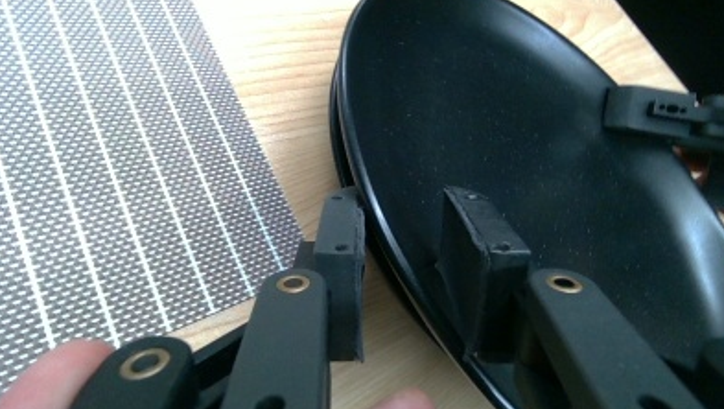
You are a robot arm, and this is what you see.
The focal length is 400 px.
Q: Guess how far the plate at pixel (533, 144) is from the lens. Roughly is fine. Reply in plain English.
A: The camera is separated from the plate at pixel (533, 144) by 8 inches.
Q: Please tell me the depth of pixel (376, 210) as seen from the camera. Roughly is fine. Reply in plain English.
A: As far as I can tell, pixel (376, 210) is 4 inches from the camera.
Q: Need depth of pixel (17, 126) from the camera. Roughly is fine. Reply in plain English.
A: From the lens, pixel (17, 126) is about 5 inches away.
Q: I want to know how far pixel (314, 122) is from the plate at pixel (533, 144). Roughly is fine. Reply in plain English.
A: The distance from pixel (314, 122) to the plate at pixel (533, 144) is 4 inches.
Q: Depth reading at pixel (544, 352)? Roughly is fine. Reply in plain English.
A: In this image, the depth of pixel (544, 352) is roughly 3 inches.
